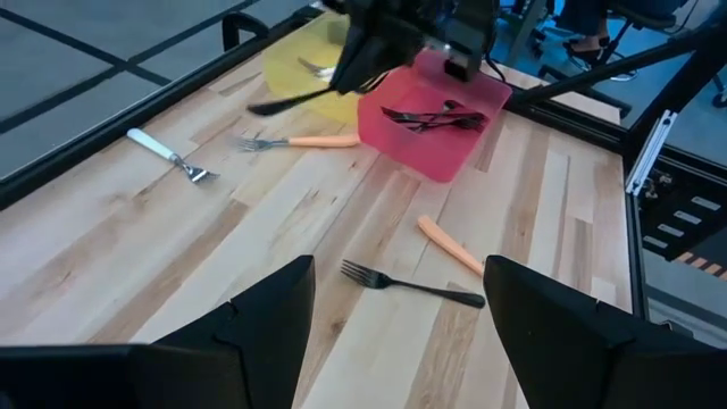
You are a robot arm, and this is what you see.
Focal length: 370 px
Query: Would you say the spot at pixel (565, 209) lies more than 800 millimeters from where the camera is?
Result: no
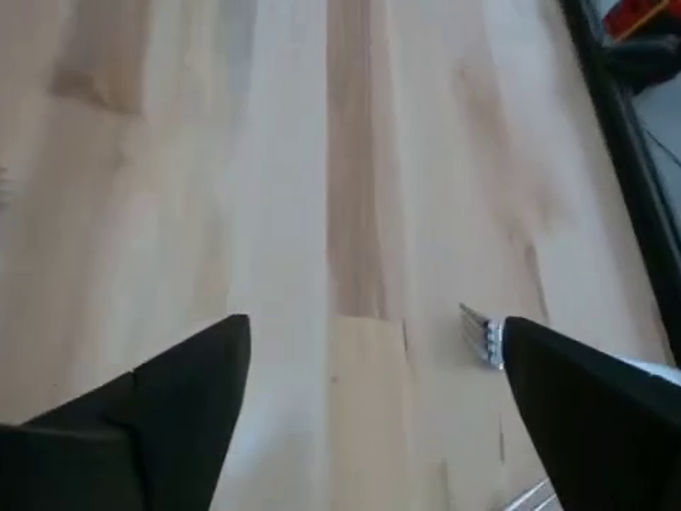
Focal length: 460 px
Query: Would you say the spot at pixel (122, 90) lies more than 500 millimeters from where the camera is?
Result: no
